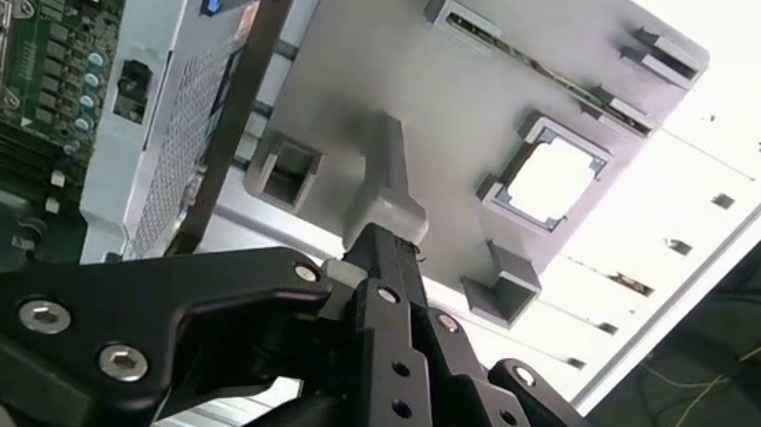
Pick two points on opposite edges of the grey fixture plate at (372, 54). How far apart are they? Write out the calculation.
Physical size: about 21.4 cm
Opposite edges: (310, 30), (617, 174)
Apparent size = sqrt((617 - 310)^2 + (174 - 30)^2) = 339 px
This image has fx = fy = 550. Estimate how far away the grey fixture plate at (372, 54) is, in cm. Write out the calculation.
Distance = focal length * physical size / apparent size = 550 * 21.4 / 339 = 34.7 cm
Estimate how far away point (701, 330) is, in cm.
137.3
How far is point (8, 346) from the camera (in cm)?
6.5
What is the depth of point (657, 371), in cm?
147.8
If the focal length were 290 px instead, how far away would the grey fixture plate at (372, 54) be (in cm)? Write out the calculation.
Distance = focal length * physical size / apparent size = 290 * 21.4 / 339 = 18.3 cm
